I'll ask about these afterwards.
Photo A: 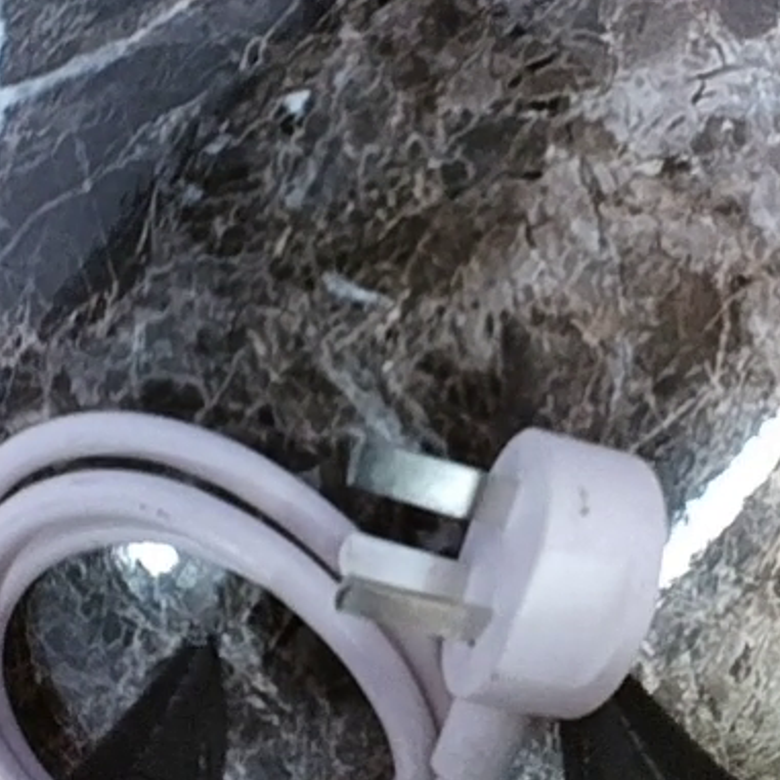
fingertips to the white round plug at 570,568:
right: 0.017 m / up: 0.033 m / back: 0.010 m
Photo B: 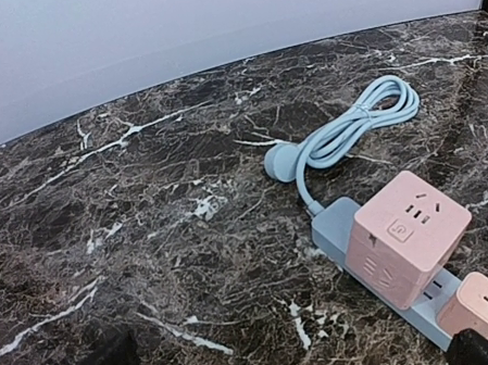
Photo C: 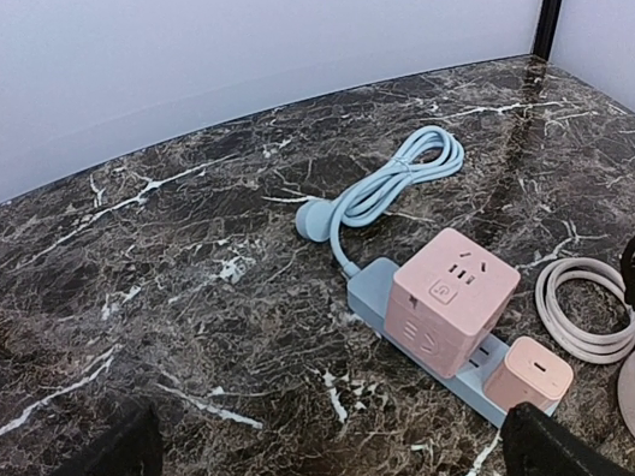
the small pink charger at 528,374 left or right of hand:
right
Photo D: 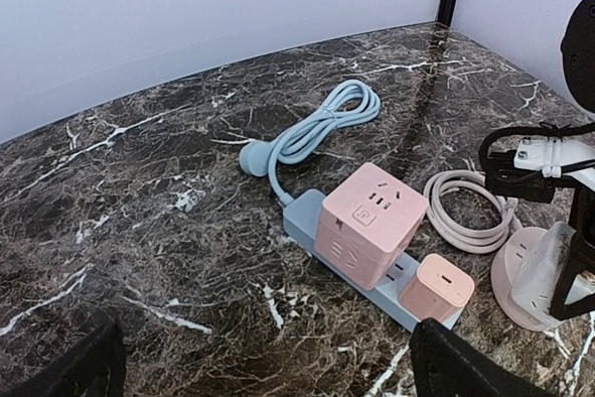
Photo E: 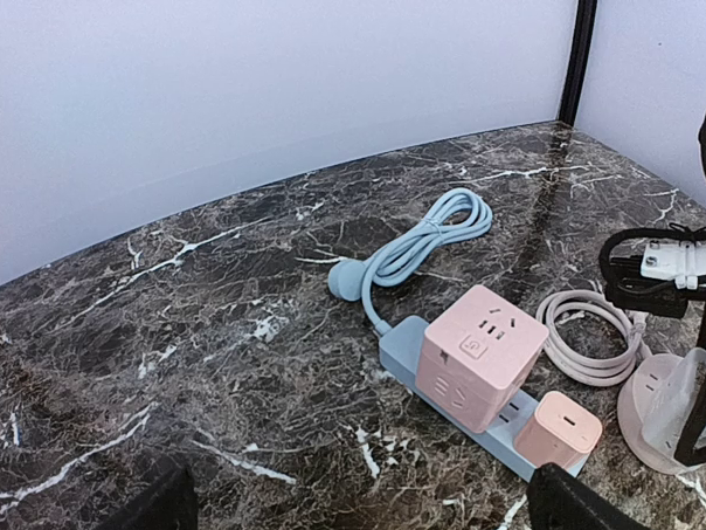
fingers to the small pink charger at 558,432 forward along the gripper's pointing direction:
0.081 m
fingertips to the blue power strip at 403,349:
0.202 m
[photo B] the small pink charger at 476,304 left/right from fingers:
right: 0.109 m
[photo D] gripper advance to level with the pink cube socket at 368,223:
0.119 m
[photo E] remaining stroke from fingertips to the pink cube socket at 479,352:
0.119 m
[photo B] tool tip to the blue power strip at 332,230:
0.196 m
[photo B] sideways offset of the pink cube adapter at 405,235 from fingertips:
right: 0.066 m
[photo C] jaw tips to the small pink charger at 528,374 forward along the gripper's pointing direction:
0.084 m
